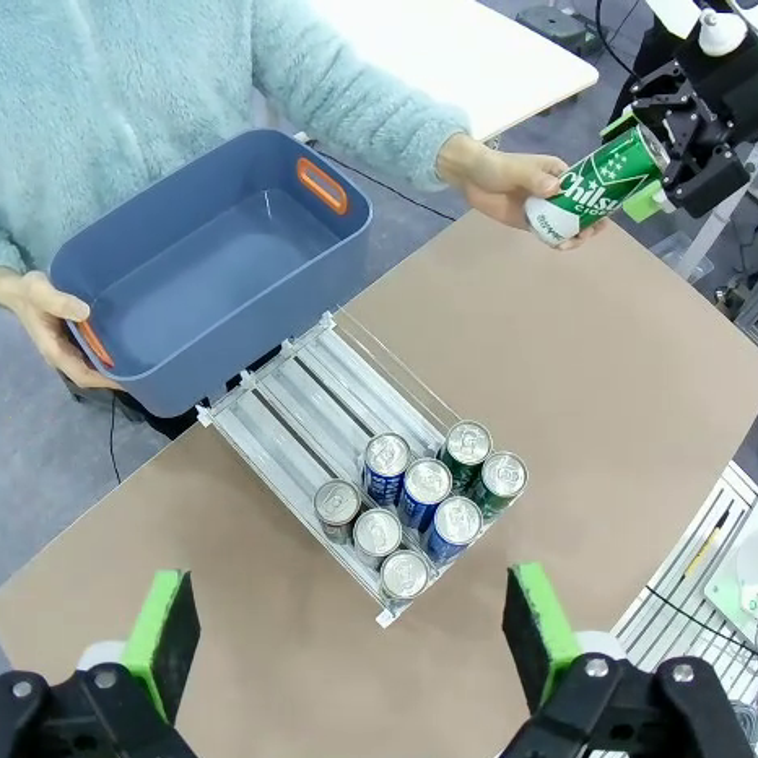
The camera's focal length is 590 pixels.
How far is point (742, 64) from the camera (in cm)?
29.1
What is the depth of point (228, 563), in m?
0.715
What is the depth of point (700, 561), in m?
0.840
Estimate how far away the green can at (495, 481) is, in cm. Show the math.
True span ≈ 5.0 cm
Endpoints: (482, 468), (514, 500)
Span in pixels = √((514 − 482)² + (500 − 468)²) = 45 px
Distance = focal length × true span / span in pixels = 590 × 5.0 / 45 = 65.6 cm
